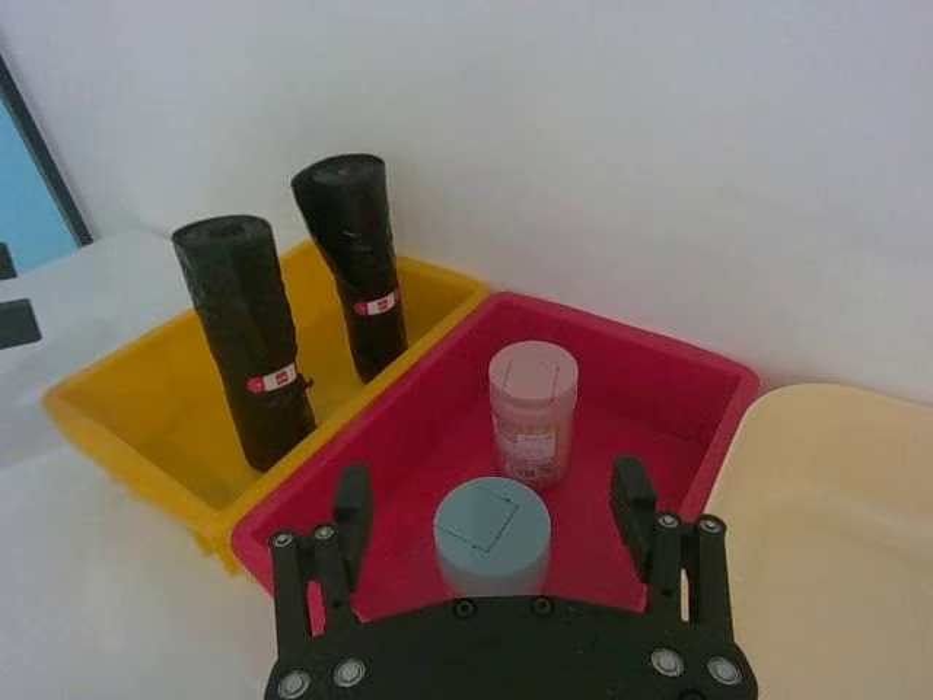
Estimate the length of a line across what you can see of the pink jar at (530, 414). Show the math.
Physical span ≈ 4.5 cm
Opposite edges: (492, 414), (573, 414)
Apparent span = 573 − 492 = 81 px
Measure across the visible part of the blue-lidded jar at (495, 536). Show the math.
Physical span ≈ 4.7 cm
Opposite edges: (435, 536), (550, 536)
Apparent span = 550 − 435 = 115 px
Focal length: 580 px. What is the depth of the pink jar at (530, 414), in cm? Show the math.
Distance from the camera = focal length × physical span / apparent span = 580 × 4.5 / 81 = 32.2 cm
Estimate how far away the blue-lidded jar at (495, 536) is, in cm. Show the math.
Distance from the camera = focal length × physical span / apparent span = 580 × 4.7 / 115 = 23.7 cm
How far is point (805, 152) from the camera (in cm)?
26.5
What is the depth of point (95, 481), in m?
0.375
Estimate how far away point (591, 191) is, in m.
0.339
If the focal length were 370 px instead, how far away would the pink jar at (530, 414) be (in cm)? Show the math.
Distance from the camera = focal length × physical span / apparent span = 370 × 4.5 / 81 = 20.6 cm
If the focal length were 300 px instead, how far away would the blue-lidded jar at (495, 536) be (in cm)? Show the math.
Distance from the camera = focal length × physical span / apparent span = 300 × 4.7 / 115 = 12.3 cm
